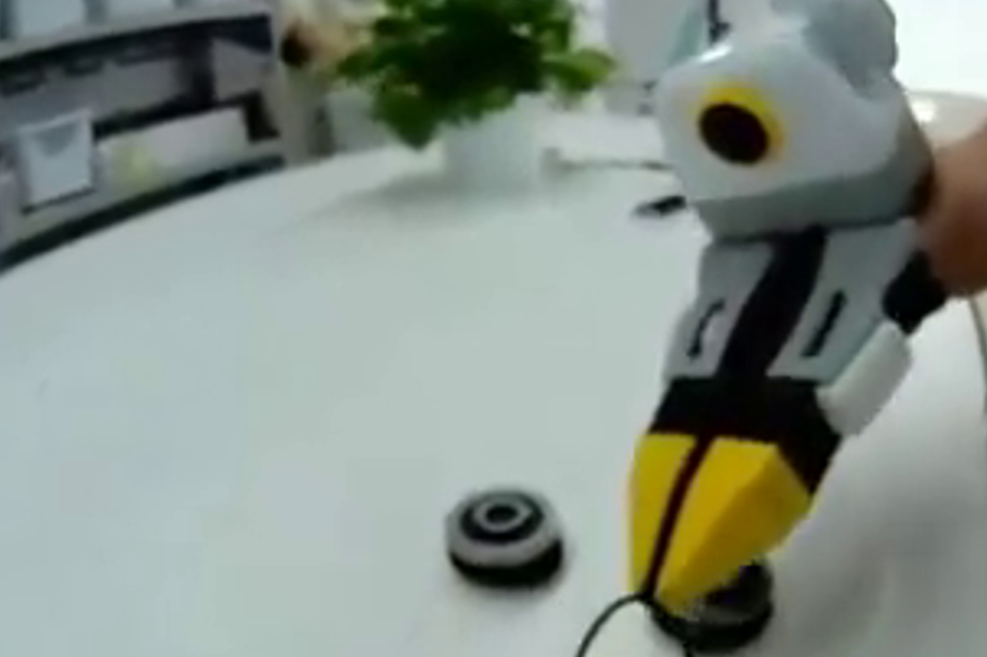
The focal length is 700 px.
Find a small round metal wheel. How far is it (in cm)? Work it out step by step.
Position in the image: (504, 540)
Edges: (446, 539), (560, 539)
Apparent span = 560 - 446 = 114 px
Physical span ~ 4.1 cm
Depth = focal length * physical span / apparent span = 700 * 4.1 / 114 = 25.2 cm
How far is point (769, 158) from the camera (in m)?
0.19
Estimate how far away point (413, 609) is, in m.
0.23
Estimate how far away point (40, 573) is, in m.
0.23
